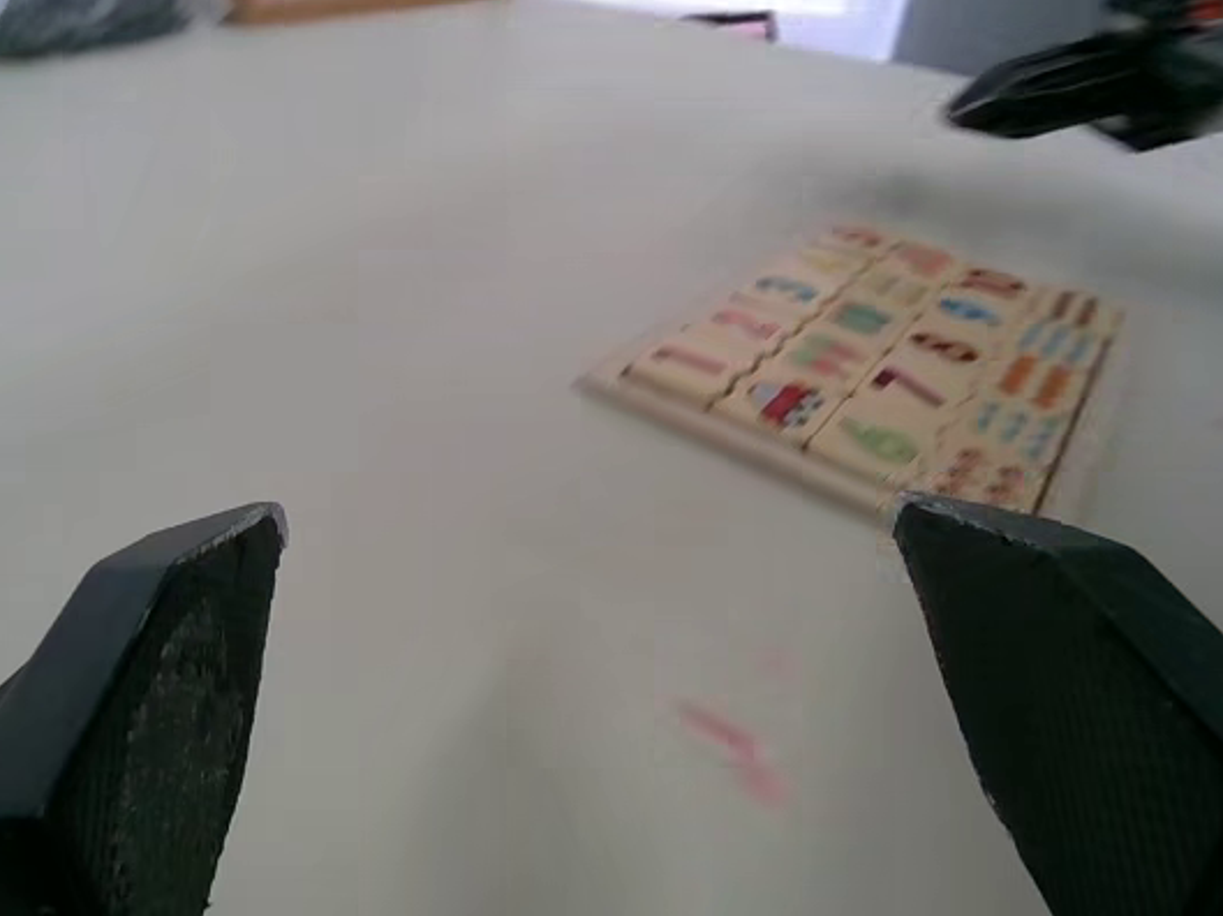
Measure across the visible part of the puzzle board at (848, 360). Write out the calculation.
Actual size ≈ 13.0 cm
Endpoints: (686, 312), (1100, 437)
Size in pixels = √((1100 - 686)² + (437 - 312)²) = 432 px
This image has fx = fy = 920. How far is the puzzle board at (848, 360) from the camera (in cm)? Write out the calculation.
Depth = focal length · actual size / size in pixels = 920 · 13.0 / 432 = 27.7 cm
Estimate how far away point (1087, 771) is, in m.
0.07
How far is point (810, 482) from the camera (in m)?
0.24
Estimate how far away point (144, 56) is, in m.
0.54
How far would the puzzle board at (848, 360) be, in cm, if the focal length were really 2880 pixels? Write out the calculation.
Depth = focal length · actual size / size in pixels = 2880 · 13.0 / 432 = 86.7 cm
